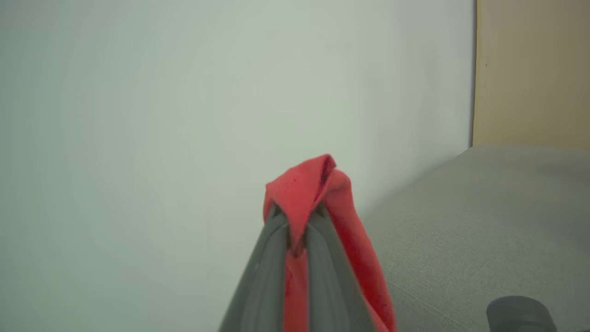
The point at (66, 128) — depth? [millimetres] 356
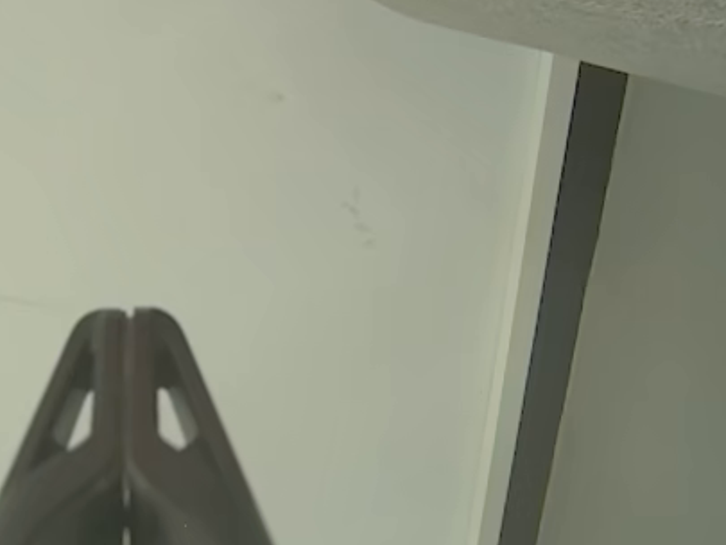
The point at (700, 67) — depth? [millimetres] 252
